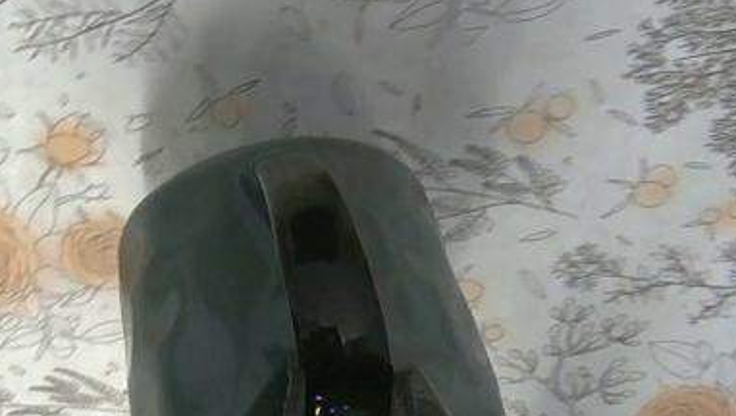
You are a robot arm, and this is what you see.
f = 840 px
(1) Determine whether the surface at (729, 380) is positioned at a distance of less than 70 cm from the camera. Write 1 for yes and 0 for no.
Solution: 1
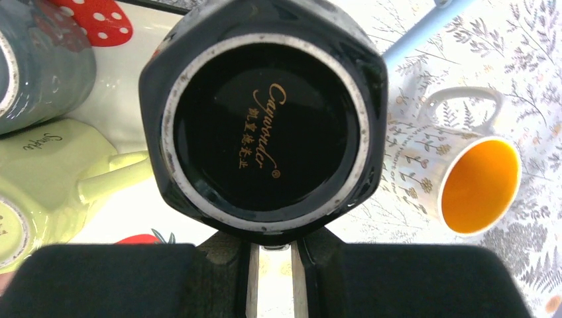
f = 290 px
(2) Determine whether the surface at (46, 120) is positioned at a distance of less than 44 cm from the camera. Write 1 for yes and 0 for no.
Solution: 1
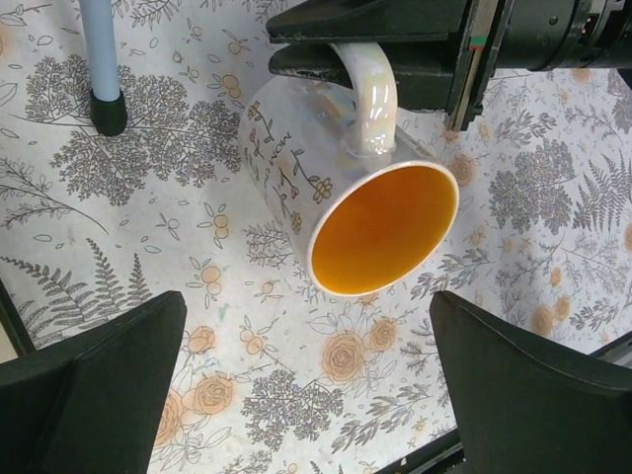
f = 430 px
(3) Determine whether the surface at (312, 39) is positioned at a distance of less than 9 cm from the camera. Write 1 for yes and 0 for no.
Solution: 0
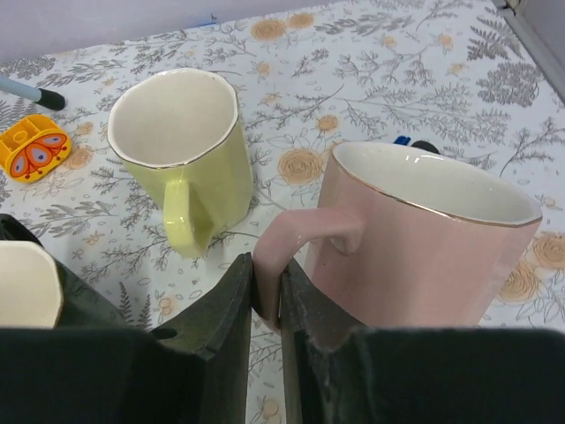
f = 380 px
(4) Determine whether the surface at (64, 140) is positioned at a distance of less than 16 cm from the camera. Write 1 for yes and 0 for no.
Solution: 0
